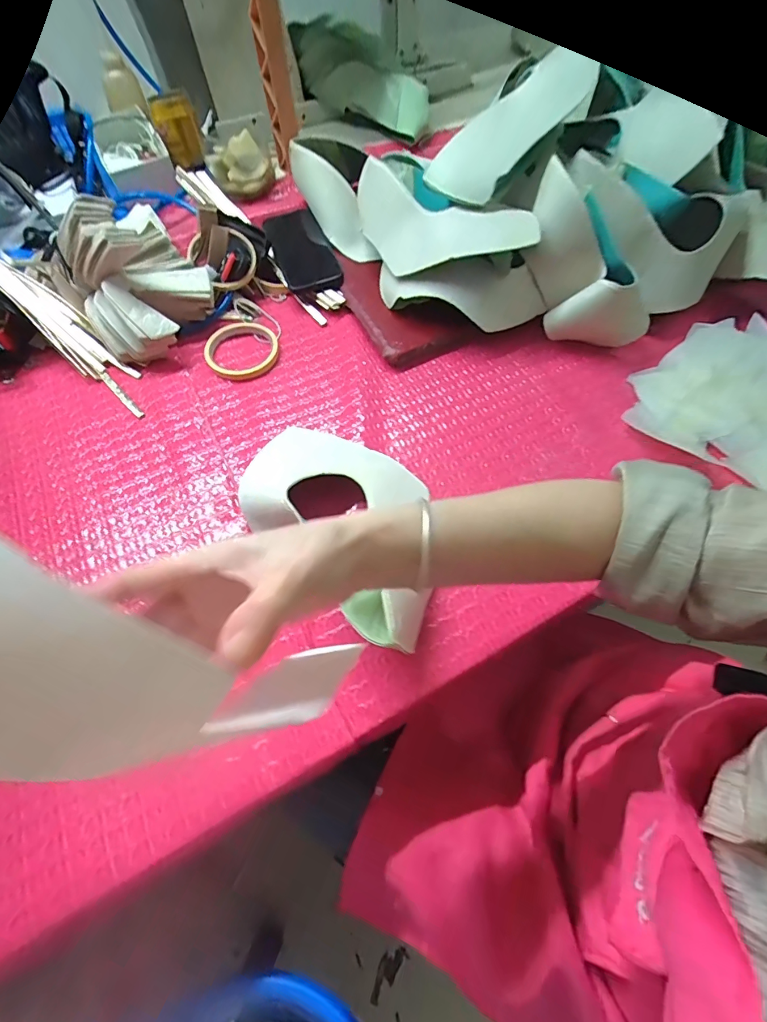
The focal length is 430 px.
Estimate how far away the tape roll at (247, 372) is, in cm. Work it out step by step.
Endpoints: (203, 351), (279, 351)
Real span: about 9.5 cm
Span in pixels = 279 - 203 = 76 px
Depth = focal length * real span / span in pixels = 430 * 9.5 / 76 = 53.8 cm
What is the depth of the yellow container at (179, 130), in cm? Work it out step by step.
Endpoints: (164, 93), (193, 169)
Real span: about 12.0 cm
Span in pixels = sqrt((193 - 164)^2 + (169 - 93)^2) = 81 px
Depth = focal length * real span / span in pixels = 430 * 12.0 / 81 = 63.7 cm
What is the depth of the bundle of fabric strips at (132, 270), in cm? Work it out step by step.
Endpoints: (67, 211), (178, 332)
Real span: about 19.6 cm
Span in pixels = sqrt((178 - 67)^2 + (332 - 211)^2) = 164 px
Depth = focal length * real span / span in pixels = 430 * 19.6 / 164 = 51.4 cm
